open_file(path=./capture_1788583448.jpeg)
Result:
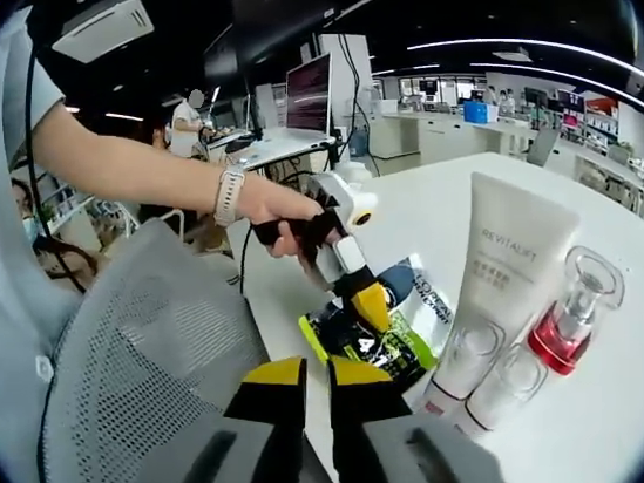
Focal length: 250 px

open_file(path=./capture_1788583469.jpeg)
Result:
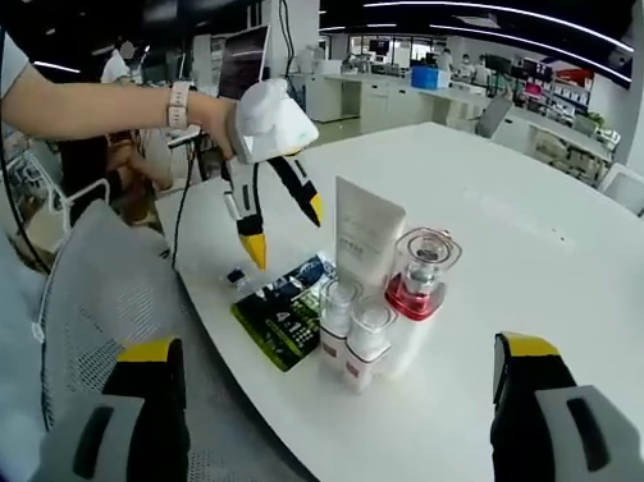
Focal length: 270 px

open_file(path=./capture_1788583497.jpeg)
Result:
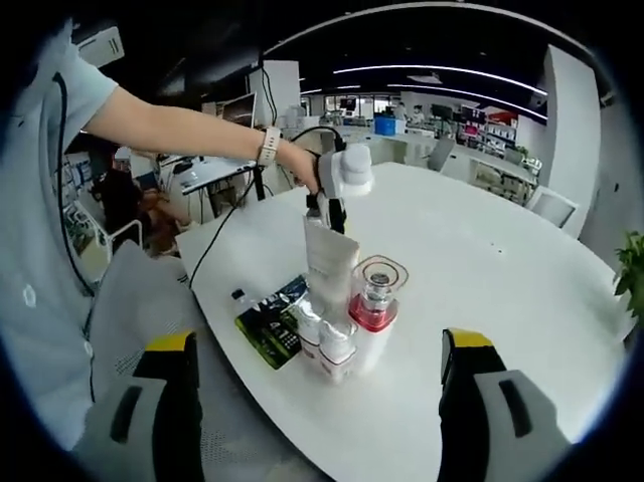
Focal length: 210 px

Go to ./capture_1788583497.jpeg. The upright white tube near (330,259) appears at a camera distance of 17.4 cm.
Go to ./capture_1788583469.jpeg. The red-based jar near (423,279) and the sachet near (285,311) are 19.9 cm apart.
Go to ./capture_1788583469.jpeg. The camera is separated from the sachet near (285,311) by 31.7 cm.
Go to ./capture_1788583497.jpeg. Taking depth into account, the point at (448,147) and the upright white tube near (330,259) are 206.7 cm apart.
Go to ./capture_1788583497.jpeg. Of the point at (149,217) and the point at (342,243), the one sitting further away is the point at (149,217).
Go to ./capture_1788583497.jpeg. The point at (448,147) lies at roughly 159.3 cm from the camera.
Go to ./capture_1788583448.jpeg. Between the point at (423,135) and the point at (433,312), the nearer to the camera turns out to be the point at (433,312).
